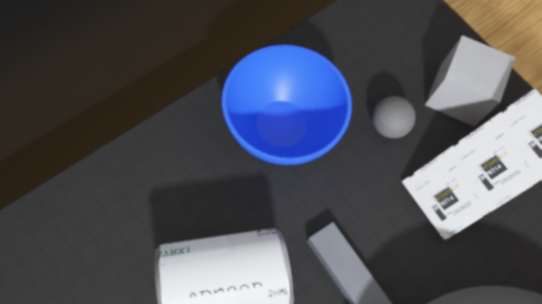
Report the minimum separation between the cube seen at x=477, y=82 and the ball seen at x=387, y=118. 1.2 inches
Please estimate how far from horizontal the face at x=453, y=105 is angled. 90°
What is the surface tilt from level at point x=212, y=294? 25°
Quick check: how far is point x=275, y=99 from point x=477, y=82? 8.0 inches
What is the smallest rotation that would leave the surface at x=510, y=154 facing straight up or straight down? 37°
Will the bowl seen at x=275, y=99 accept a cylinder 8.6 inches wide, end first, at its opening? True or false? false
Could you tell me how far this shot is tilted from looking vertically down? 22°
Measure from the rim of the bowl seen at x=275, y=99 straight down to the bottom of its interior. 2.1 inches
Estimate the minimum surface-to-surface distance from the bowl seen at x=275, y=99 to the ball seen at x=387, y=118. 1.4 inches
